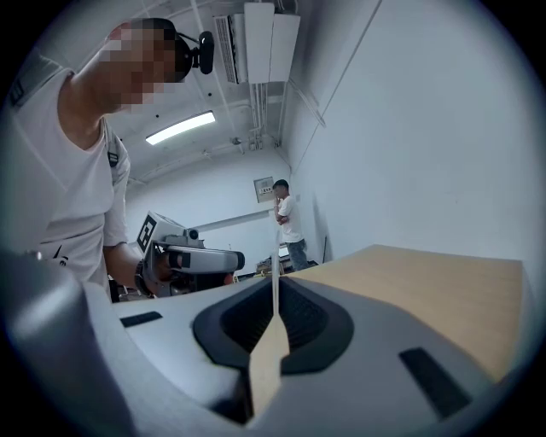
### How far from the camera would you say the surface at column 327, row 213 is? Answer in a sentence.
Measured from the camera, the surface at column 327, row 213 is 167.8cm away.

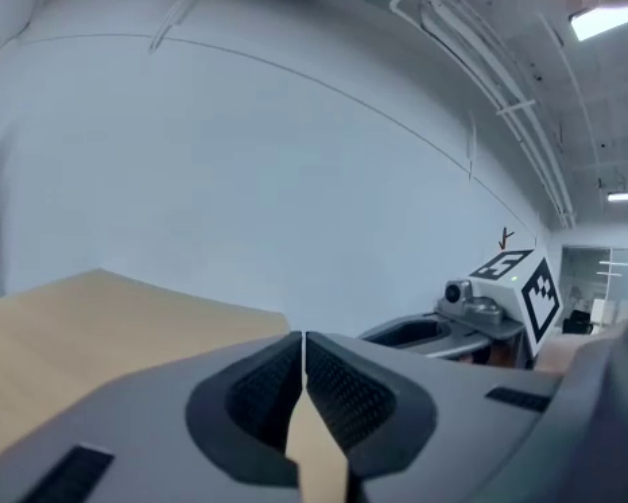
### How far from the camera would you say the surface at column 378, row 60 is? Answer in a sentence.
Measured from the camera, the surface at column 378, row 60 is 109.9cm away.

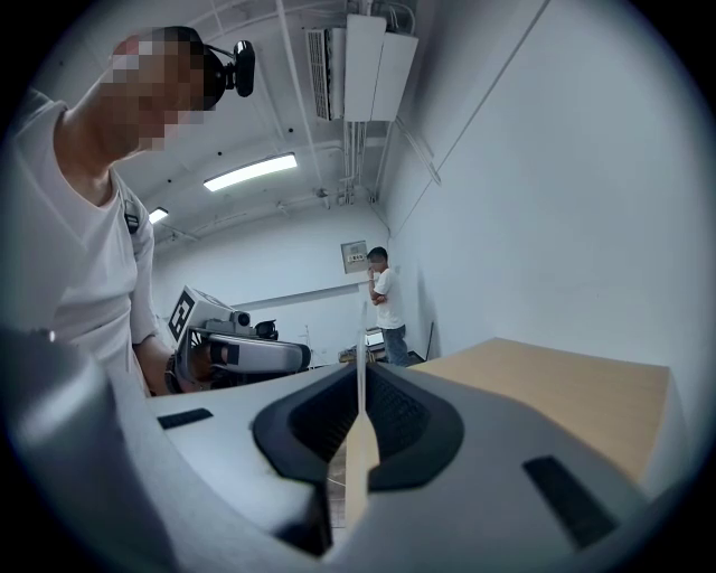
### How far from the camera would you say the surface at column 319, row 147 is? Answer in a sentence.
Measured from the camera, the surface at column 319, row 147 is 176.1cm away.

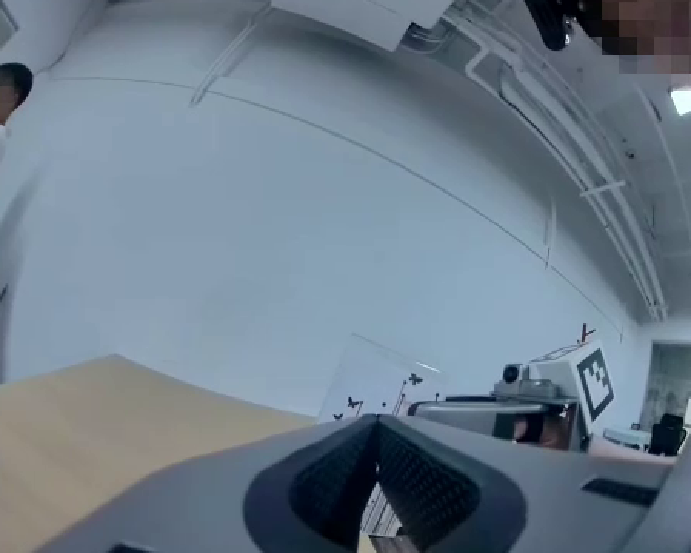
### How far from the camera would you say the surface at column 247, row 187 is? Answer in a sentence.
Measured from the camera, the surface at column 247, row 187 is 100.1cm away.

